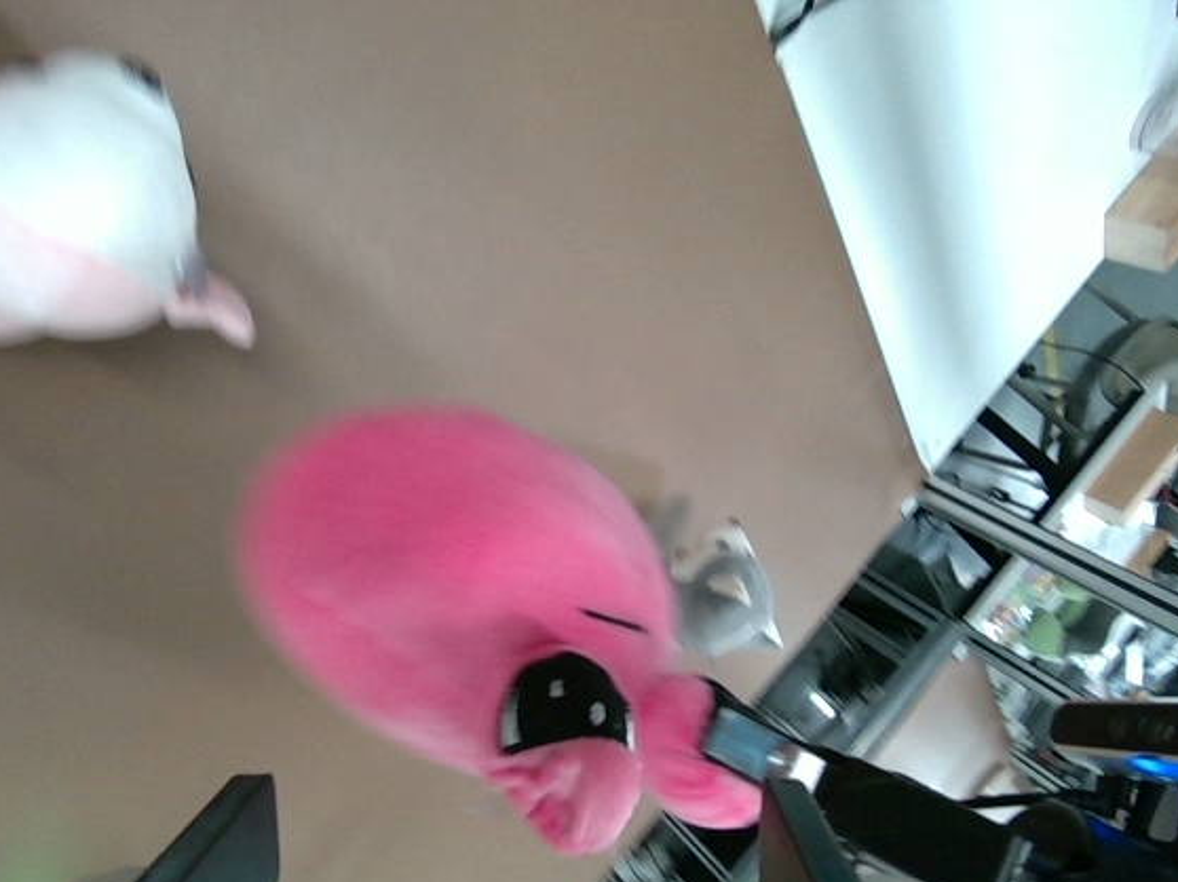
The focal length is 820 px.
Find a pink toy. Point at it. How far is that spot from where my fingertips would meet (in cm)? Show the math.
Where the fingertips would meet: at (518, 824), depth ≈ 16.4 cm
Pink toy: at (448, 581), depth ≈ 32.9 cm
Forward = object depth - fingertip depth = 32.9 - 16.4 = 16.5 cm
Right of the fingertips ≈ -3.8 cm
Down from the fingertips ≈ -3.6 cm
Distance = sqrt(forward^2 + right^2 + down^2) = sqrt(16.5^2 + (-3.8)^2 + (-3.6)^2) = 17.3 cm
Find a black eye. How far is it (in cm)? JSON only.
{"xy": [153, 85], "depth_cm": 32.3}
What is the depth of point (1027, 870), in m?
0.297
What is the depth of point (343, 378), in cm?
57.9
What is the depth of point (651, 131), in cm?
63.7
